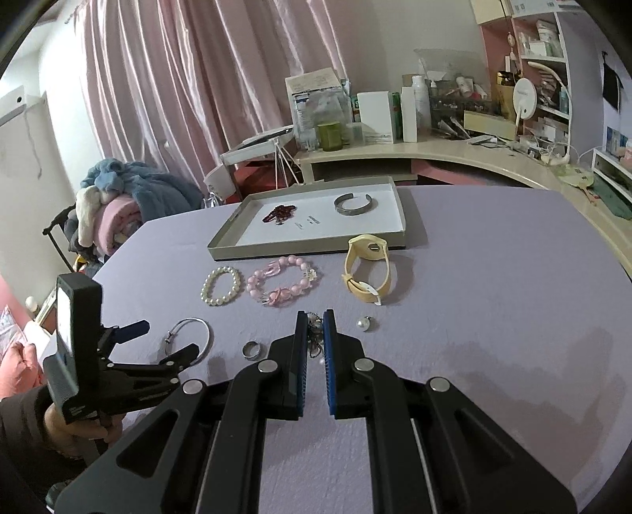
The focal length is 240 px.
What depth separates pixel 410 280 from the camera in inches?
10.21

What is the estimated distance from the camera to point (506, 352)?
160 millimetres

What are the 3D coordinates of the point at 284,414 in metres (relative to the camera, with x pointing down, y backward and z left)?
(0.048, -0.062, 0.009)

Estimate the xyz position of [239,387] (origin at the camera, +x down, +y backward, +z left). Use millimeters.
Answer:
(40, -64, 23)

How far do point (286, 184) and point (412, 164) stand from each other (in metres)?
0.425

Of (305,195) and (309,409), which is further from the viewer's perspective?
(305,195)

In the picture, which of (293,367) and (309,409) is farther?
(309,409)

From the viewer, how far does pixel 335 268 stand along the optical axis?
0.301m

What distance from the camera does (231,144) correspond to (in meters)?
1.043

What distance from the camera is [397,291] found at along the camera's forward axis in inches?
9.92

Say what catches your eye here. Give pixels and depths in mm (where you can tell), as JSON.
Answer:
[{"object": "small dangling earring", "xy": [315, 336], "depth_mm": 115}, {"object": "shallow grey tray", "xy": [227, 241]}, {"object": "pink bead bracelet", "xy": [282, 286]}, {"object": "lilac worktop", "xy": [493, 296], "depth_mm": 209}, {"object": "silver cuff", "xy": [353, 205], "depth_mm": 413}, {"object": "cream watch strap", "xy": [365, 273], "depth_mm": 285}]

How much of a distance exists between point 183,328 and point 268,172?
0.748 meters

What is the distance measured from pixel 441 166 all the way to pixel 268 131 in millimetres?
750

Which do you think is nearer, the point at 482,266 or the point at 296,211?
the point at 482,266

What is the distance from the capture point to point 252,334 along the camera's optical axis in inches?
9.76

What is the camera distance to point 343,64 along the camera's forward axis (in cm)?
76.3

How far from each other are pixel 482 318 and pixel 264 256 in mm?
293

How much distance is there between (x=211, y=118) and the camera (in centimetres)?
95.1
